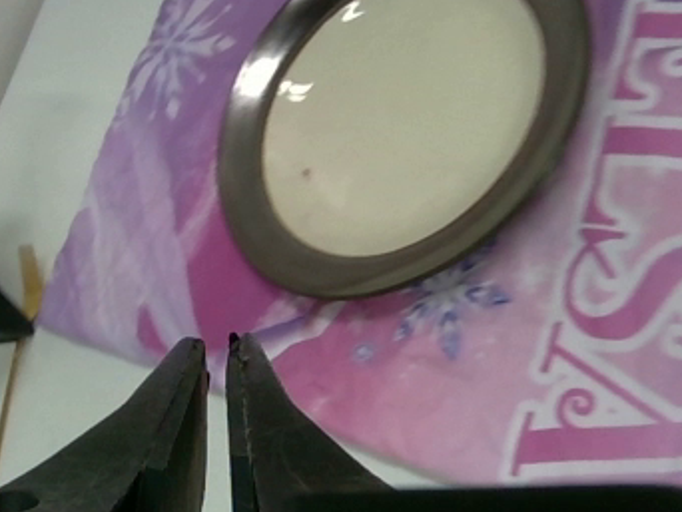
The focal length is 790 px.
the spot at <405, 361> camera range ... 38.1 centimetres.
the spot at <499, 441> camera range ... 34.1 centimetres.
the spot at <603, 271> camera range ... 34.7 centimetres.
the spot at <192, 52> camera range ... 56.9 centimetres.
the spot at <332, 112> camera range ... 46.4 centimetres.
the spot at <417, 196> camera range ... 41.1 centimetres.
